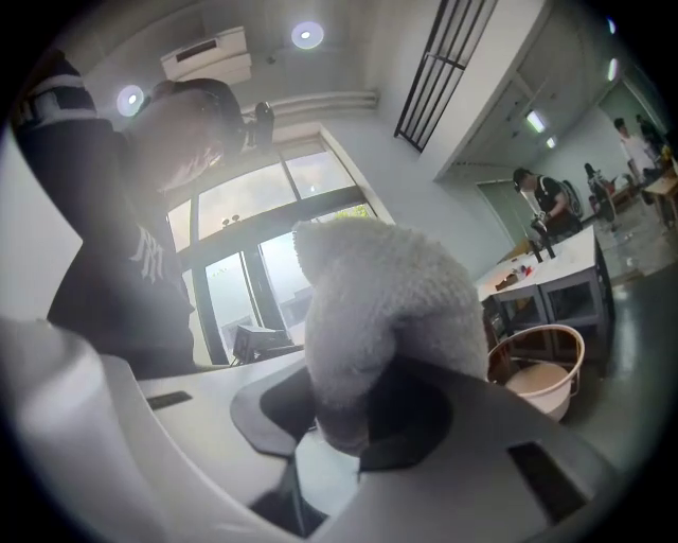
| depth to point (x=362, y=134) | 2.502 m. |
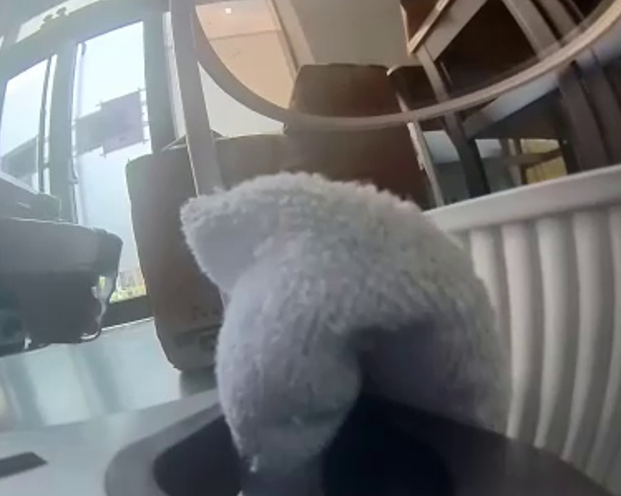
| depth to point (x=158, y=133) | 1.415 m. |
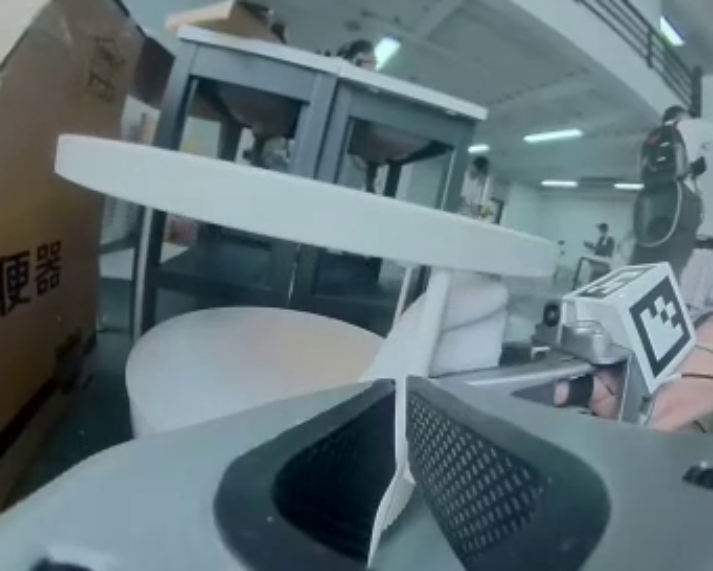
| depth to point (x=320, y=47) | 3.722 m. |
